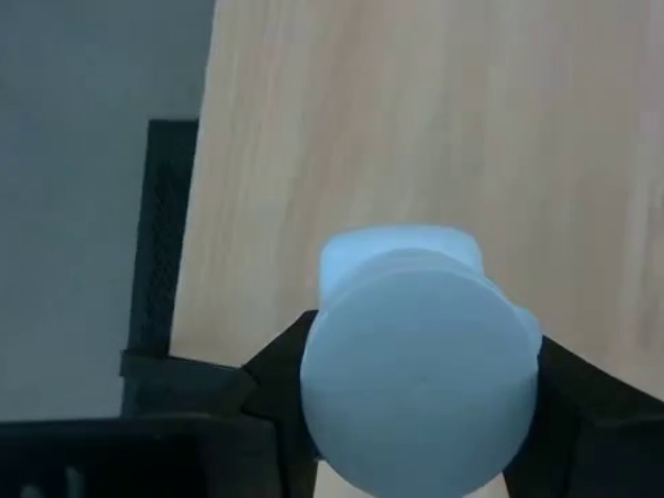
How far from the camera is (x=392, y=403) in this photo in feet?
0.234

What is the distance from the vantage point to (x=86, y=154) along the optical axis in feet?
4.616

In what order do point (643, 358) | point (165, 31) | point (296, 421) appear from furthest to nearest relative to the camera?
point (165, 31) > point (643, 358) > point (296, 421)

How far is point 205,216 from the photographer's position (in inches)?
8.55

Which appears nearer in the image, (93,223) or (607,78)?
(607,78)

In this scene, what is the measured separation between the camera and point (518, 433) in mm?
73

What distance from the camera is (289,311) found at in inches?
8.11

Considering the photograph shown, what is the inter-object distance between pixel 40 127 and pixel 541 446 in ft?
5.685

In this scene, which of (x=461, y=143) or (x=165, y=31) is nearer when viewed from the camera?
(x=461, y=143)

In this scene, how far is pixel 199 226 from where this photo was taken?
217 millimetres

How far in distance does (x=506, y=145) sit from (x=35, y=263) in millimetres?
1597

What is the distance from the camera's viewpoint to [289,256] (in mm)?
208

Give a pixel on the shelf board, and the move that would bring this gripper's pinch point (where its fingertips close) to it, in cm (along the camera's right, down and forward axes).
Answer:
(490,125), offset (5.3, -7.4, 8.4)

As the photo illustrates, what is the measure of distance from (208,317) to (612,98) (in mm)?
316

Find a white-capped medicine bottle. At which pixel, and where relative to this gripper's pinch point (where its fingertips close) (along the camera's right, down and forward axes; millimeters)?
(419, 374), offset (-2, 0, -38)

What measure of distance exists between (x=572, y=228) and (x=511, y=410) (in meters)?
0.289

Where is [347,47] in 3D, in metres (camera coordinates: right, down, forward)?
(0.008, -0.093, 0.208)

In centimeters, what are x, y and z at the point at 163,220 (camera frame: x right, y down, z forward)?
(-24.0, -4.0, 65.4)

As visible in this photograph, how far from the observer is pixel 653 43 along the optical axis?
311 mm
